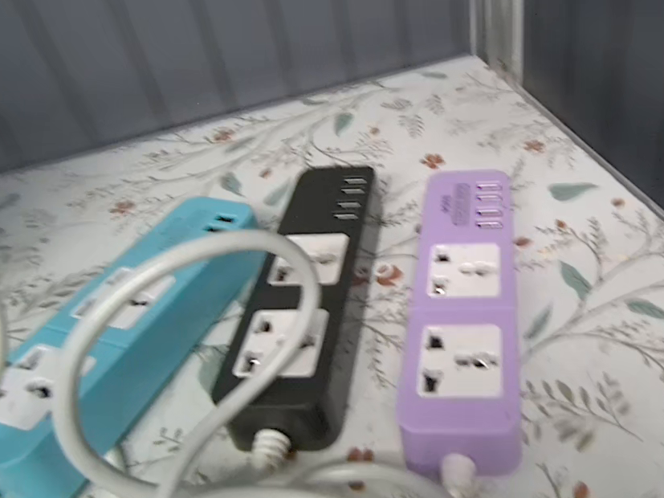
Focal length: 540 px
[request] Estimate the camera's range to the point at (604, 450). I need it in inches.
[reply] 8.0 inches
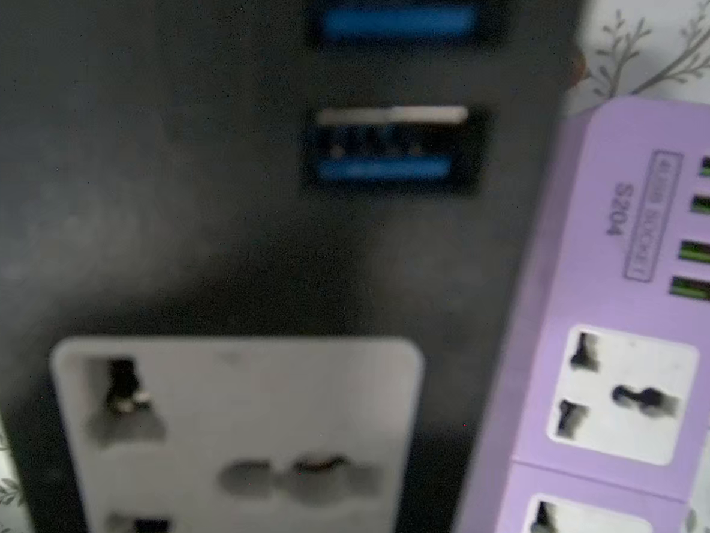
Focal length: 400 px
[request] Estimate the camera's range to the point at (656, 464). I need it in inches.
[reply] 5.5 inches
